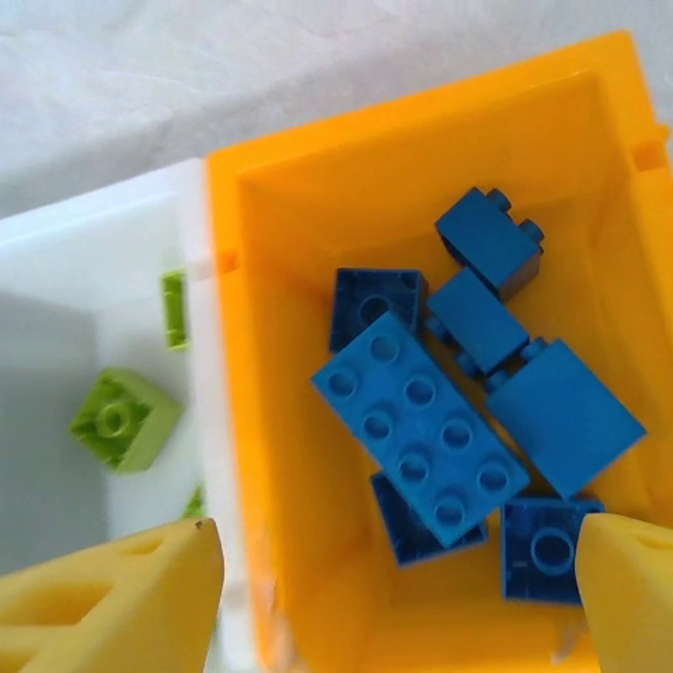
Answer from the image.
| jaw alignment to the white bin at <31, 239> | Left by 118 mm, then up by 23 mm |
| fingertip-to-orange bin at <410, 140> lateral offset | Right by 4 mm |
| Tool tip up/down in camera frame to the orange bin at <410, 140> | Up |
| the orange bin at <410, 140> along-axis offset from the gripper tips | 97 mm |
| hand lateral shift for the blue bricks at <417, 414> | Right by 7 mm |
